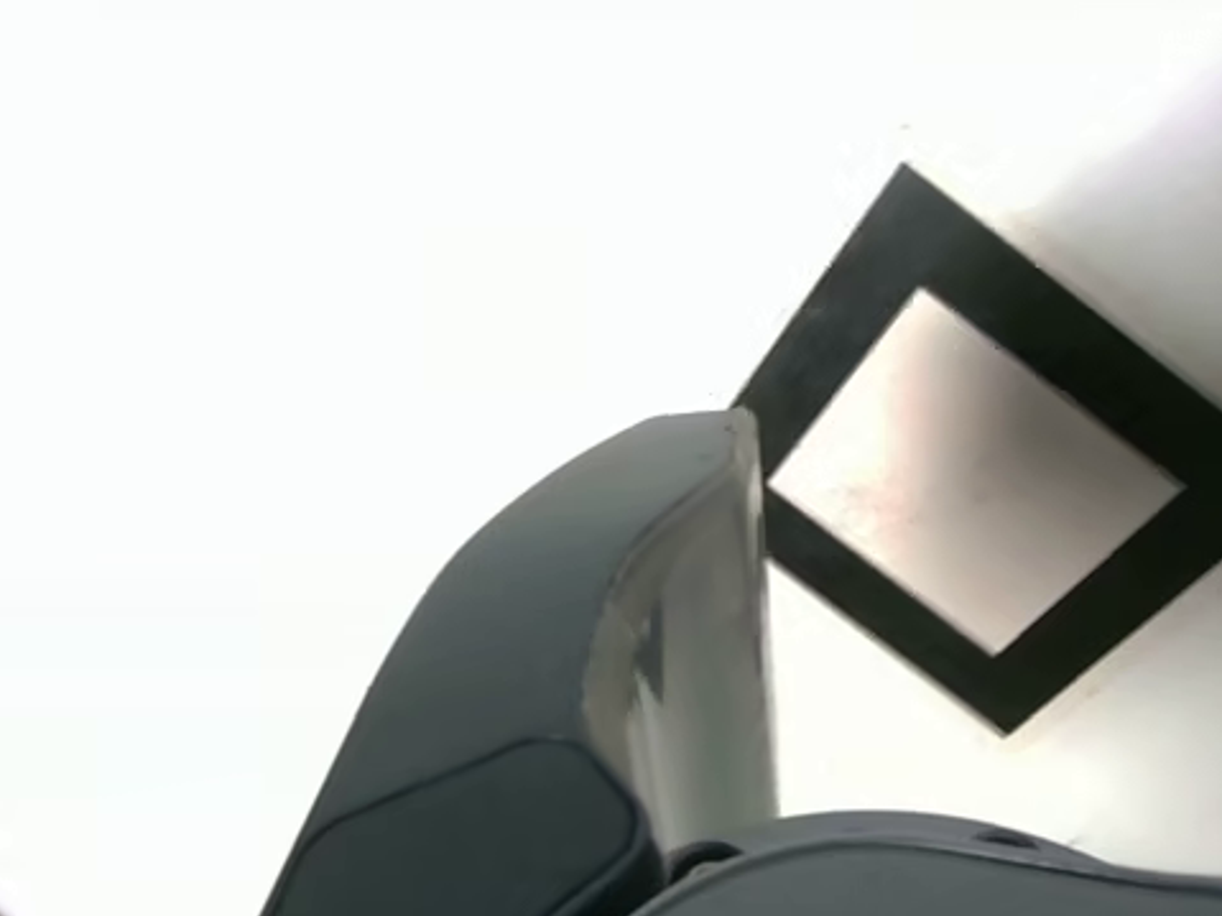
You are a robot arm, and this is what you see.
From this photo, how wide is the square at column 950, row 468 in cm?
7.1
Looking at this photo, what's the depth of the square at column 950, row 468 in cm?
22.7
